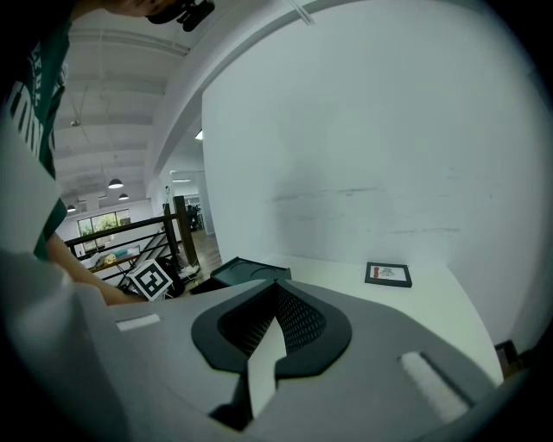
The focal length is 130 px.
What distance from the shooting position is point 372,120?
328 millimetres

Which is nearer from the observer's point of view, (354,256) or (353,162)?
(353,162)

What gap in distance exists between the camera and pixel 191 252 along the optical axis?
1773 mm

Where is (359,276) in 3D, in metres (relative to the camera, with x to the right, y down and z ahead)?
(0.287, 0.214, 0.391)

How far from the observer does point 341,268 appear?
463 mm

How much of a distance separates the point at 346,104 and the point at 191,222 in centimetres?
527.6

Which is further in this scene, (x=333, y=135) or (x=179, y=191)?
(x=179, y=191)

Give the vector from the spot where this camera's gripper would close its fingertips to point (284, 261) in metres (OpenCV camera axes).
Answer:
(0.042, 0.161, 0.491)

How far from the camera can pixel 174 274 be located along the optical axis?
1.292 meters

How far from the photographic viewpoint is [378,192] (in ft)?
1.238

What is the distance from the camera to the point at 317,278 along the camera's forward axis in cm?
43.6

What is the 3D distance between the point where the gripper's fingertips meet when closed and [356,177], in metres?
0.459

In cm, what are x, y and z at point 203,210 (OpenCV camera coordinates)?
(-249.2, -19.5, 406.2)

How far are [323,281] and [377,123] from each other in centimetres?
58.0

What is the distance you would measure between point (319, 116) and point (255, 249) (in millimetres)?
748

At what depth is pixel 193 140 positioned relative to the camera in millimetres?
3233

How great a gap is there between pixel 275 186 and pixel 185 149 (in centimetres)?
430.3

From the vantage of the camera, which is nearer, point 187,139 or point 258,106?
point 258,106

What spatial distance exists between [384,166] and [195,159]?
475.4 centimetres

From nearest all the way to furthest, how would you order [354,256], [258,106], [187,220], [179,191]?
[354,256]
[258,106]
[187,220]
[179,191]

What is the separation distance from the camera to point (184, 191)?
3.783 meters

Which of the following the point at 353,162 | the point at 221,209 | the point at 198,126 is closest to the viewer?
the point at 353,162

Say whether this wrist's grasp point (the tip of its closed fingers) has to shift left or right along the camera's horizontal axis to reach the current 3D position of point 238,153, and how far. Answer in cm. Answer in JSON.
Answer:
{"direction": "left", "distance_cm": 21.5}

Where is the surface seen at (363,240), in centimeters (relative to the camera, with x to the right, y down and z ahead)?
(32.3, 9.2, 43.6)

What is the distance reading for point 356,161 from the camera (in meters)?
0.398

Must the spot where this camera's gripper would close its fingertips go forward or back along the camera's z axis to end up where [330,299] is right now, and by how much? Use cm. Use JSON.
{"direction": "back", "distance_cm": 3.5}

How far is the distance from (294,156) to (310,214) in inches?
10.08
